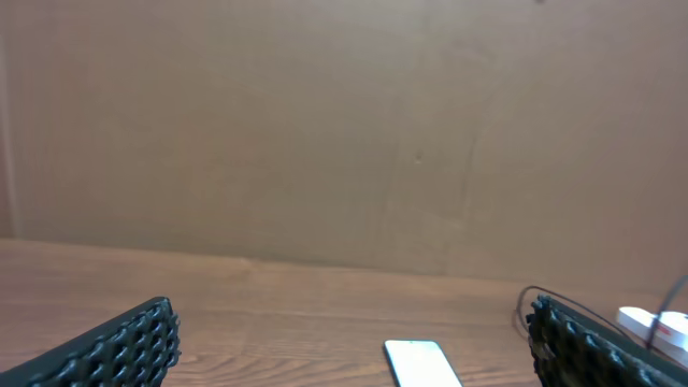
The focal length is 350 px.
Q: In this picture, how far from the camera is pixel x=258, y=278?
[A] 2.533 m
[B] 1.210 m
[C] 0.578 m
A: C
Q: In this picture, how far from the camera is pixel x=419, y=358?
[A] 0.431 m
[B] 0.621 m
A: A
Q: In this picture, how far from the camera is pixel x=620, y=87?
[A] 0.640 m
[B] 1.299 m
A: A
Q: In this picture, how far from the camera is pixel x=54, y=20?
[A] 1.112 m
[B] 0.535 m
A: B
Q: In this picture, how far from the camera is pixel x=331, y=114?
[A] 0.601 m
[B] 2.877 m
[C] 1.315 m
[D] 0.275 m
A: A
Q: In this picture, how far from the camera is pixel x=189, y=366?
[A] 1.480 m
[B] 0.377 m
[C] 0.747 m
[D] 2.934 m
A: B
